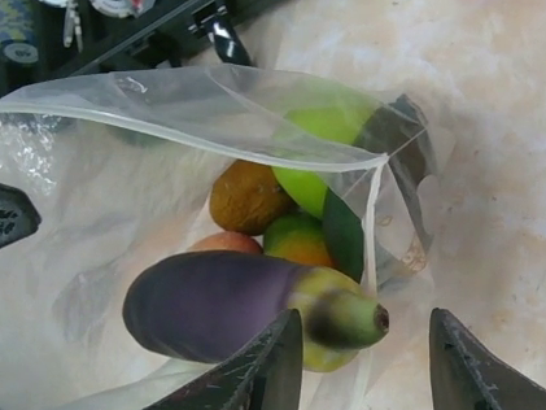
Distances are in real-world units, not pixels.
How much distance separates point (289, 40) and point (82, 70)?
0.543 feet

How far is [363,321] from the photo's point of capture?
0.496 feet

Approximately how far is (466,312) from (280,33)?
0.256 metres

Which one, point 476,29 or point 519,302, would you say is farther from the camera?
point 476,29

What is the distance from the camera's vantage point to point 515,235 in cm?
31.2

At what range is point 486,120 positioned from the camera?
33.7 centimetres

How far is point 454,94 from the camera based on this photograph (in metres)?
0.353

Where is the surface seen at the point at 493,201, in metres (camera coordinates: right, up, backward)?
(0.133, 0.003, -0.323)

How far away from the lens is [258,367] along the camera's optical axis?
0.100 metres

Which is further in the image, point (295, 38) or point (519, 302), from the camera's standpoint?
point (295, 38)

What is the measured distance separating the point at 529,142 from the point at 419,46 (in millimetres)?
104

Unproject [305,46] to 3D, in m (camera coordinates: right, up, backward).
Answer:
(0.026, 0.118, -0.430)

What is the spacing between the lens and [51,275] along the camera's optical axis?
0.234 meters

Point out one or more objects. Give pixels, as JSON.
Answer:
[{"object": "zip-top bag", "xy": [91, 160]}, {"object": "purple eggplant", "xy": [221, 302]}]

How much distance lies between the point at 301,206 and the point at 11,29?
33.5cm

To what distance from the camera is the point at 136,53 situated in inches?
17.98

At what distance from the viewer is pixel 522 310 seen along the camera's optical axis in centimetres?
30.1

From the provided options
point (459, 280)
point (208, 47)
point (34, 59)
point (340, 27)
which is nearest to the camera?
point (459, 280)
